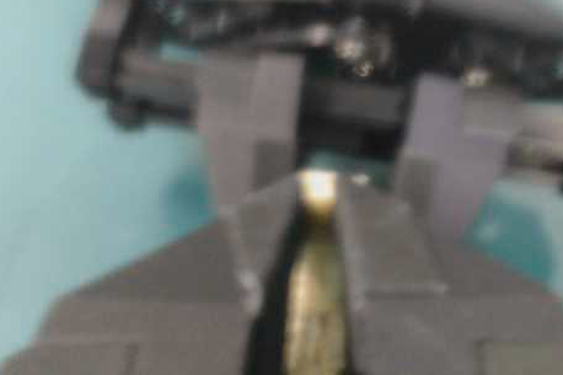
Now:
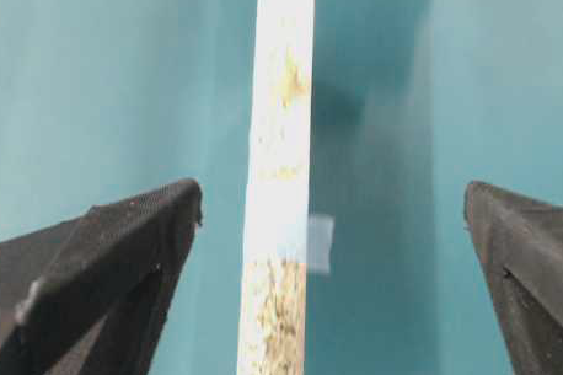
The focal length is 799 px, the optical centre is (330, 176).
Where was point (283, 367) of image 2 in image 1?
out of view
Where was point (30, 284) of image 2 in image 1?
on the gripper
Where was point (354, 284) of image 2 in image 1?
out of view
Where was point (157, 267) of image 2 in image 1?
on the gripper
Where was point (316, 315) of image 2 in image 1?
out of view
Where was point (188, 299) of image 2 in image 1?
out of view
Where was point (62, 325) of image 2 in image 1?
on the gripper
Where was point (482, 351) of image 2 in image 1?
out of view
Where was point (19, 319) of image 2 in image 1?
on the gripper
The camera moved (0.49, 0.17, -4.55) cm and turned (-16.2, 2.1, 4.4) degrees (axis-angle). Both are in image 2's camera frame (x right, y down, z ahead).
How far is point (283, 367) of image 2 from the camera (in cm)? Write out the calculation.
Same point in image 1: out of view, so can't triangulate
Estimated depth ≈ 18.8 cm
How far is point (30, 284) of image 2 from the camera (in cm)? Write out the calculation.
Same point in image 1: it moves with the camera, so can't triangulate
Estimated depth ≈ 9.5 cm
